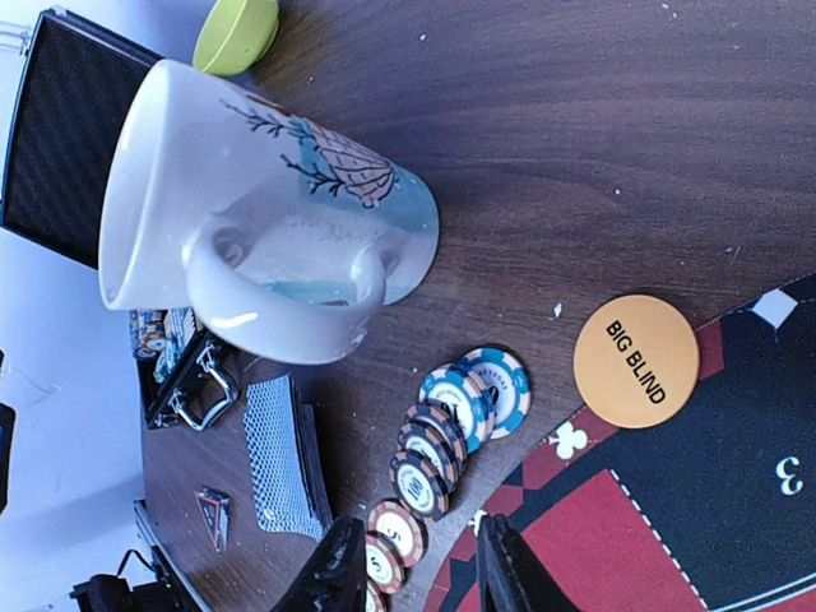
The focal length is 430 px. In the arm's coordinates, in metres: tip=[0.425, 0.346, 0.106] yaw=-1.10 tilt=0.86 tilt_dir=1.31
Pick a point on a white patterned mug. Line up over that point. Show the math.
White patterned mug: pixel (247, 216)
Where the gripper would land: (564, 457)
Gap right in the picture ≈ -0.054 m
Gap up in the picture ≈ 0.084 m
Picture right, in the arm's axes = (cos(yaw), sin(yaw)) = (cos(-1.10), sin(-1.10)) = (0.454, -0.891)
Picture up, in the arm's axes = (-sin(yaw), cos(yaw)) = (0.891, 0.454)
Move = gap right * picture right + gap up * picture up = -0.054 * (0.454, -0.891) + 0.084 * (0.891, 0.454) = (0.050, 0.086) m
Target = tip + move = (0.425, 0.346) + (0.050, 0.086) = (0.475, 0.432) m
Distance to move = sqrt(0.050^2 + 0.086^2) = 0.099 m
Already lined up (within 0.02 m)? 0.099 >= 0.02, so no
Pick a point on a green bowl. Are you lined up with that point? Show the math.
Green bowl: pixel (239, 31)
Where the gripper would land: (564, 457)
Gap right in the picture ≈ -0.227 m
Gap up in the picture ≈ 0.315 m
Picture right, in the arm's axes = (cos(yaw), sin(yaw)) = (cos(-1.10), sin(-1.10)) = (0.454, -0.891)
Picture up, in the arm's axes = (-sin(yaw), cos(yaw)) = (0.891, 0.454)
Move = gap right * picture right + gap up * picture up = -0.227 * (0.454, -0.891) + 0.315 * (0.891, 0.454) = (0.178, 0.345) m
Target = tip + move = (0.425, 0.346) + (0.178, 0.345) = (0.603, 0.691) m
Distance to move = sqrt(0.178^2 + 0.345^2) = 0.388 m
Lined up (within 0.02 m)? 0.388 >= 0.02, so no
